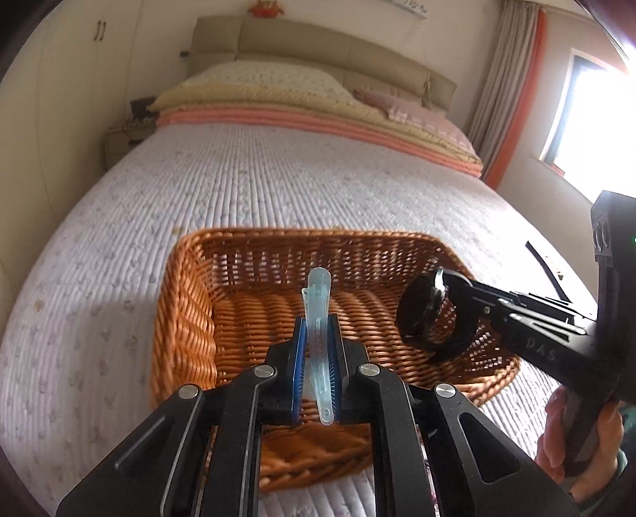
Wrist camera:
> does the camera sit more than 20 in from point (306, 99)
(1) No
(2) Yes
2
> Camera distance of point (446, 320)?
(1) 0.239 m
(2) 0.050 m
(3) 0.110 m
1
